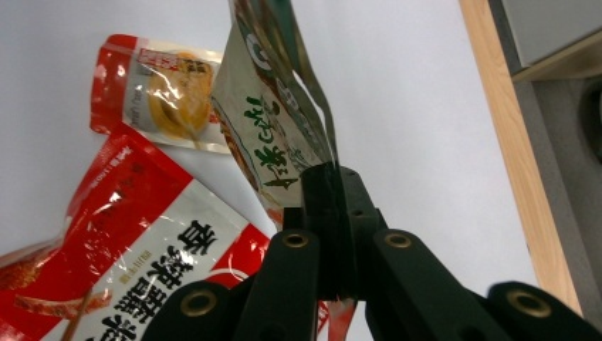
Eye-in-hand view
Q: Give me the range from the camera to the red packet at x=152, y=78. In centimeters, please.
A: About 23.8 centimeters
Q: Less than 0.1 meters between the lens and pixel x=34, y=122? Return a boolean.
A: False
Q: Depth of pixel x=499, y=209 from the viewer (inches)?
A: About 14.0 inches
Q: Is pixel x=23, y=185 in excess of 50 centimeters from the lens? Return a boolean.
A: False
